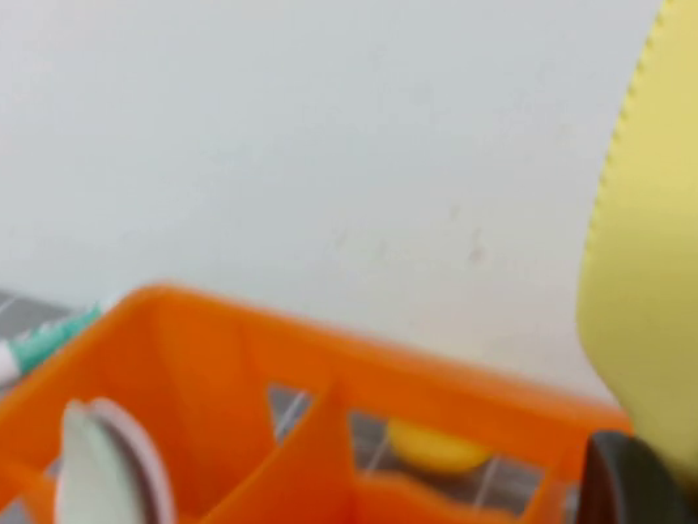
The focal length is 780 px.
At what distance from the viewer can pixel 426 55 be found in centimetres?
27.3

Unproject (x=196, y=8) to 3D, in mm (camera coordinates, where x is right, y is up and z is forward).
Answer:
(-57, 95, 297)

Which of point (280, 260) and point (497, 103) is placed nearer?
point (497, 103)

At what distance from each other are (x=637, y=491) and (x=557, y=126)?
0.195 meters

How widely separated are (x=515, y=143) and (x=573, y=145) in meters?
0.020

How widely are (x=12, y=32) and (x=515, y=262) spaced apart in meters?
0.233

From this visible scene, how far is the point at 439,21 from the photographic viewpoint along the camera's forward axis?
0.264 metres

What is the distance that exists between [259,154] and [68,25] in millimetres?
93

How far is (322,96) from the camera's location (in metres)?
0.297

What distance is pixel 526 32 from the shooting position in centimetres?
25.6

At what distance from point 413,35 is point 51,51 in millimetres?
163

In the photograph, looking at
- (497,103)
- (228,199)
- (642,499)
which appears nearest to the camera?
(642,499)

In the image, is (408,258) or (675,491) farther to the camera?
(408,258)

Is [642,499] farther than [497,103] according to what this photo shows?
No

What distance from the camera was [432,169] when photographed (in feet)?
0.983

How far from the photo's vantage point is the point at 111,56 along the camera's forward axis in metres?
0.326

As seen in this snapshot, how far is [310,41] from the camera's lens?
0.940 ft

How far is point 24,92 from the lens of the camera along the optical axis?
0.360 metres

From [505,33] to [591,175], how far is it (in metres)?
0.061

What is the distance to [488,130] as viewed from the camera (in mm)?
281

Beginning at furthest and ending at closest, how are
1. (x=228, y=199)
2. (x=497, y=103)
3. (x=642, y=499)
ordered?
1. (x=228, y=199)
2. (x=497, y=103)
3. (x=642, y=499)

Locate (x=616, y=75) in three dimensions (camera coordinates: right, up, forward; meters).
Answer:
(0.086, 0.061, 0.256)

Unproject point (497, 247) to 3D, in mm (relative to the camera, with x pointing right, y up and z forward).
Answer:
(59, 6, 314)
